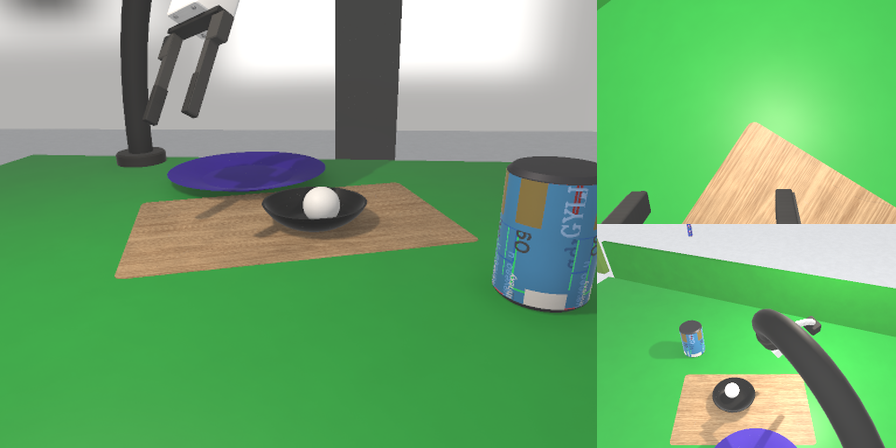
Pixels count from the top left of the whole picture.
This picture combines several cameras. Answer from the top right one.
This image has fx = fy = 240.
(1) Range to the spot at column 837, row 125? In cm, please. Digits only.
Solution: 25.6
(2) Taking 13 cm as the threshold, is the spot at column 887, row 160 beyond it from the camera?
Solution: Yes.
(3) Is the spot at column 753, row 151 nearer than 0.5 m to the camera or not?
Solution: Yes.
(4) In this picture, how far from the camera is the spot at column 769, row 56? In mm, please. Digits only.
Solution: 304
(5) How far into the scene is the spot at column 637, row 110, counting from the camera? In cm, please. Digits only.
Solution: 33.2
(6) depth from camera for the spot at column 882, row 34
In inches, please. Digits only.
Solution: 10.8
